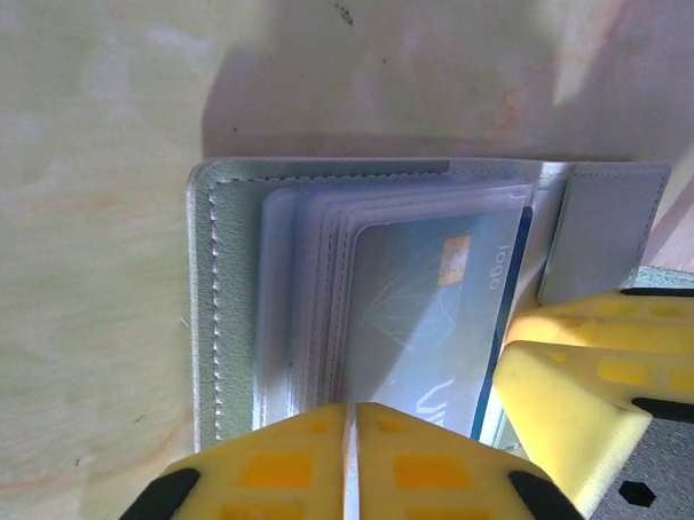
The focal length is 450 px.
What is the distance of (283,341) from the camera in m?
0.09

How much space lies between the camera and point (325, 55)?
8.0 cm

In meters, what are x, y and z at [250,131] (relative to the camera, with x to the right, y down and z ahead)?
(-0.017, -0.022, 0.077)

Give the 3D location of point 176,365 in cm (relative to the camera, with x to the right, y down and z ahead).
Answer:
(-3.2, 2.0, 8.5)

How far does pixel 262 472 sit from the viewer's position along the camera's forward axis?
0.07 meters

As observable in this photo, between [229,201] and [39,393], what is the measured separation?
0.04 m

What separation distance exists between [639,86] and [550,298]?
72mm

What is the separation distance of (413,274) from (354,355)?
0.066 ft

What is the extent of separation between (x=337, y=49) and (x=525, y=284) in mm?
87

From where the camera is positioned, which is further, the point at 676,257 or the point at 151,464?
the point at 676,257

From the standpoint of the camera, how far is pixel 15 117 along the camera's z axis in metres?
0.06

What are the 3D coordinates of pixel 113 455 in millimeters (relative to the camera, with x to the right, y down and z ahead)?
(-44, 37, 84)

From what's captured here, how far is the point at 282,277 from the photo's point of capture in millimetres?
81

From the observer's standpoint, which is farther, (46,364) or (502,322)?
(502,322)

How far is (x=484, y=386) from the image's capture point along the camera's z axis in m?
0.13

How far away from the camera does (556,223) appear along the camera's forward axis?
13.1 centimetres

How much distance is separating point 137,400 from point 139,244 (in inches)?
1.20

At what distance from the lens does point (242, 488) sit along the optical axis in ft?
0.20

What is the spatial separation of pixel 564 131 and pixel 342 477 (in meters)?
0.11

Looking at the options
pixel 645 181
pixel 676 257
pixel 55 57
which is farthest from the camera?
pixel 676 257

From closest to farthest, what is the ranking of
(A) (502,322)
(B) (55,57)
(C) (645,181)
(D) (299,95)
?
(B) (55,57)
(D) (299,95)
(A) (502,322)
(C) (645,181)

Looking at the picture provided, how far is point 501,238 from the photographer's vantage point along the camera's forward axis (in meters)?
0.10

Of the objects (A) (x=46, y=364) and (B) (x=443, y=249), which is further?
(B) (x=443, y=249)
